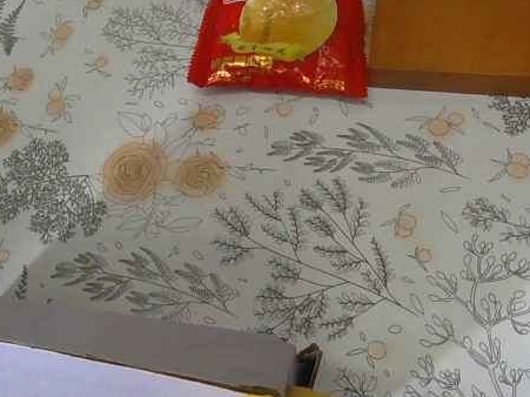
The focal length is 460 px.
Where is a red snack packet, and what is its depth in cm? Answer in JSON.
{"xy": [259, 44], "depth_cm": 27.4}
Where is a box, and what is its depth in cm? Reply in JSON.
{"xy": [74, 381], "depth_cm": 9.3}
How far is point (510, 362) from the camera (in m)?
0.217
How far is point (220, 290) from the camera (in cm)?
24.6
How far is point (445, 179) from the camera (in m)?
0.249
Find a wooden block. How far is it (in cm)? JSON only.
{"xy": [476, 26], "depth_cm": 25.7}
